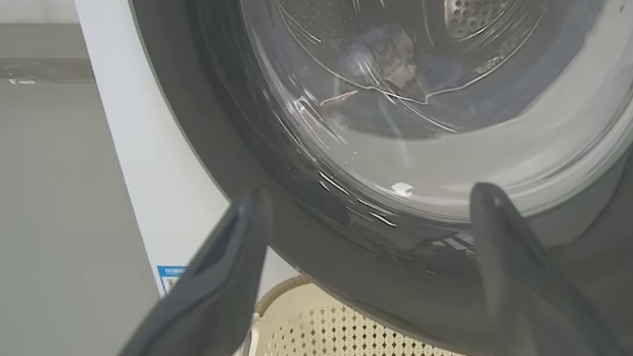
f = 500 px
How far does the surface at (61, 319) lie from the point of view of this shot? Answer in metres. 0.729 m
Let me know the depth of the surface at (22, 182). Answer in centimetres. 96.9 cm
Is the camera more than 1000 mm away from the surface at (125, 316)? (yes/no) no
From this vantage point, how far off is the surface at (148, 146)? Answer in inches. 19.9 in
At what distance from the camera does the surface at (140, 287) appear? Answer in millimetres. 757 mm
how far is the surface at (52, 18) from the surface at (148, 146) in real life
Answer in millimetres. 974 mm
